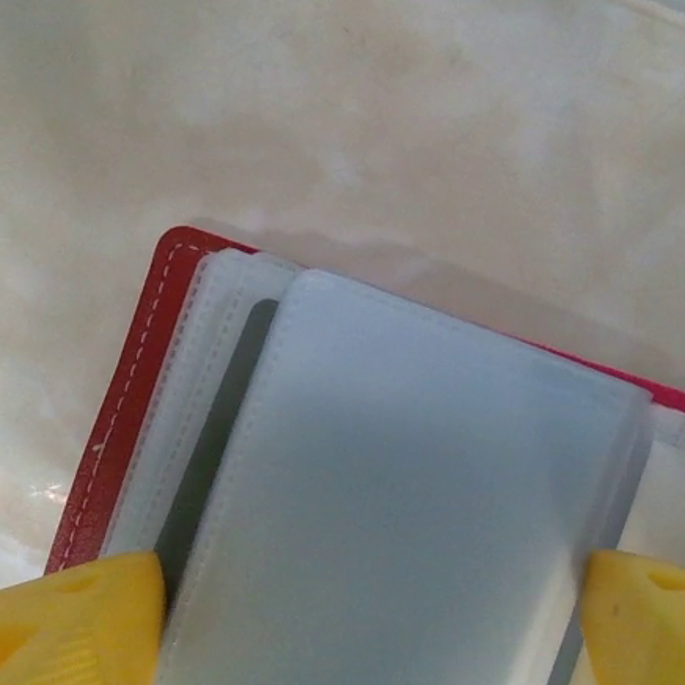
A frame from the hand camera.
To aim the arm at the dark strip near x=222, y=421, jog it 24 mm to the left and 19 mm up.
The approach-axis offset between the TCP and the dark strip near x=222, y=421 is 15 mm.
